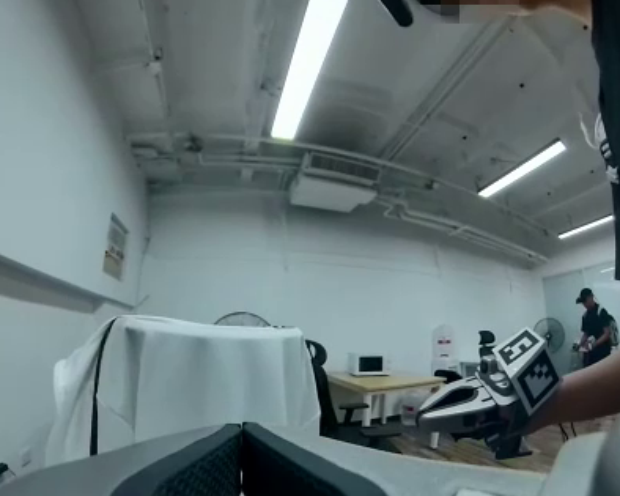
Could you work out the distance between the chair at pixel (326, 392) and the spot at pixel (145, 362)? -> It's about 1.43m.
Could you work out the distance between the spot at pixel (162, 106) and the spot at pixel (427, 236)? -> It's about 4.00m.
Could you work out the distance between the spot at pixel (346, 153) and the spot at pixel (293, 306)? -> It's about 1.78m.
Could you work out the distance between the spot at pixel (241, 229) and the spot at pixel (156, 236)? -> It's about 1.06m.
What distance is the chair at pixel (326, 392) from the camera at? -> Somewhere near 1.36m.
